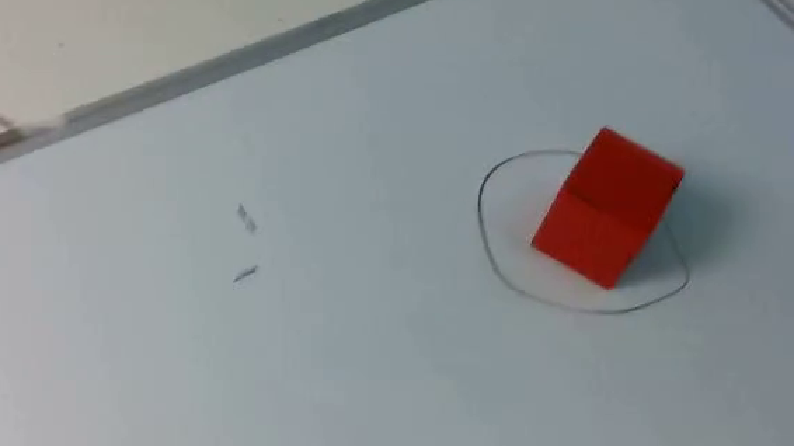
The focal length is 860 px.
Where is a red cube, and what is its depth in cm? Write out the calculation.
Position in the image: (612, 201)
Endpoints: (574, 269), (641, 148)
Span in the image = √((641 − 574)² + (269 − 148)²) = 138 px
True span ≈ 7.1 cm
Depth = focal length × true span ÷ span in the image = 860 × 7.1 ÷ 138 = 44.2 cm
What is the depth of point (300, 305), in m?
0.449
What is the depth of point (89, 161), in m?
0.480
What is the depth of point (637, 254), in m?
0.485
